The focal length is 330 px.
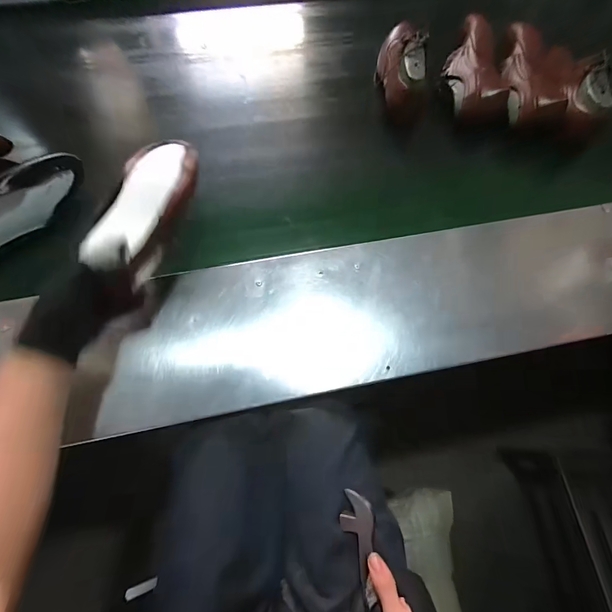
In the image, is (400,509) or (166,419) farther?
(400,509)

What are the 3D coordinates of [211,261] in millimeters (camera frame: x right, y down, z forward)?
(-161, -75, 565)

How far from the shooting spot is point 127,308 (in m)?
0.425

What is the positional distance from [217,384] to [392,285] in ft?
0.974

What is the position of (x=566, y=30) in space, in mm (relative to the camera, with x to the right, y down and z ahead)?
(995, -1053, 1269)

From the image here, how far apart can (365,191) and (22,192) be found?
1.887 feet

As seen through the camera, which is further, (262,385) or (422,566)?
(422,566)

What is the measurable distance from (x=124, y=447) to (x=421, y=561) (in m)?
0.863

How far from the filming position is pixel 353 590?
1.289 feet

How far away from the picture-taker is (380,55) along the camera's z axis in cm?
73.3

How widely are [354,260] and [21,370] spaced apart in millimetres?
431

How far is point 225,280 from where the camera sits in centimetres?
51.6

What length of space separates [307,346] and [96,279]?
0.914ft

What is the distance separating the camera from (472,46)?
681 millimetres

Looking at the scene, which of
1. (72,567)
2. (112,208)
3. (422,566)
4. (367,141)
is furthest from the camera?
(72,567)

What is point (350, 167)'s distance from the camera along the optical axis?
0.651m

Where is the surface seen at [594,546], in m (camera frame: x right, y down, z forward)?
(0.694, 0.579, 0.800)

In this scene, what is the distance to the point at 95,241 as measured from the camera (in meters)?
0.376

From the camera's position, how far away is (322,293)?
51.7 cm

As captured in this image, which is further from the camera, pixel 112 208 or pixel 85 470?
pixel 85 470

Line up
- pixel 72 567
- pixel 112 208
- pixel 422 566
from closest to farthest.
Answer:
pixel 112 208 < pixel 422 566 < pixel 72 567

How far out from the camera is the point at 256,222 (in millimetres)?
608

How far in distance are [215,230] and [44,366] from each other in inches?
13.30
